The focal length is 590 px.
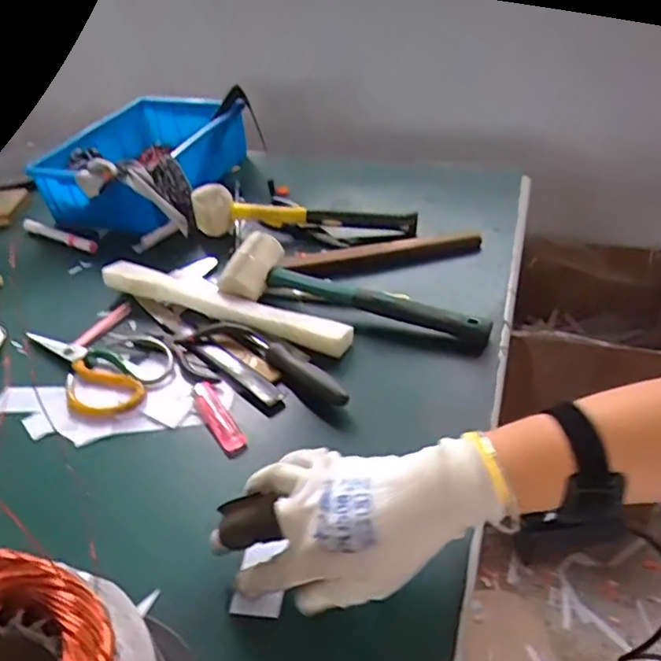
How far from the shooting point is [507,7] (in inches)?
22.99

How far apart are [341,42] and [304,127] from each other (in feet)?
0.985

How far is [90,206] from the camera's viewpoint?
79.9cm

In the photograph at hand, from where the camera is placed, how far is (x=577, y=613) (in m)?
1.108

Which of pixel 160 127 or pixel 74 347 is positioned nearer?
pixel 74 347

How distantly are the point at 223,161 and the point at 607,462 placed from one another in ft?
2.441

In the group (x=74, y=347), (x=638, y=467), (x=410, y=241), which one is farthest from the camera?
(x=410, y=241)

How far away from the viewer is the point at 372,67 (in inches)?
44.78

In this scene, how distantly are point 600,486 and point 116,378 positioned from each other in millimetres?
424

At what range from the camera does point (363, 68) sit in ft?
3.813

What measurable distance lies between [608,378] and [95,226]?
0.903 meters

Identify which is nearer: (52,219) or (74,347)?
(74,347)

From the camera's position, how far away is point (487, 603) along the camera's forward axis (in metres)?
1.103

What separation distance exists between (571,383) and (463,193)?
19.55 inches

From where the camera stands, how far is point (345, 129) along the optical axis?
4.404 ft

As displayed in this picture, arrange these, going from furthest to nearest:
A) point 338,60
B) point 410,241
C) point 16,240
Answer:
point 338,60 → point 16,240 → point 410,241

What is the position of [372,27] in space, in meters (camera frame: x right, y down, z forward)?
(0.076, -0.546, 1.059)

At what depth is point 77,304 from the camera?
27.47 inches

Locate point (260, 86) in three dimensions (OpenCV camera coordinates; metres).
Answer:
(-0.172, -0.601, 1.451)

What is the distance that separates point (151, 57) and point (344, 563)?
1.535 metres

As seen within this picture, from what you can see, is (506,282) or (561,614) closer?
(506,282)

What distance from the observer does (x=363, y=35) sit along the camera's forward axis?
3.593 ft

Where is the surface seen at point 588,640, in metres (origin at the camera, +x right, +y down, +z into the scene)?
(0.477, 0.572, 1.086)
